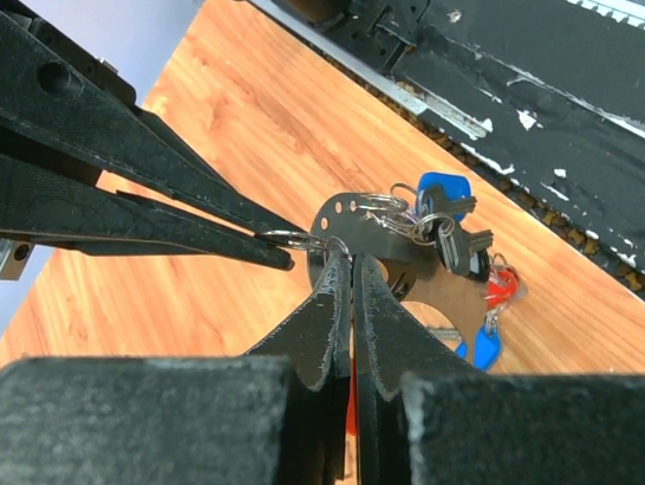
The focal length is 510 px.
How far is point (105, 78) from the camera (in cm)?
16.8
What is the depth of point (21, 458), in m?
0.03
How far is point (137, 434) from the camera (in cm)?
3.2
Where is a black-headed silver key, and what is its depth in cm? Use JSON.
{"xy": [460, 243], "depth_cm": 20.8}
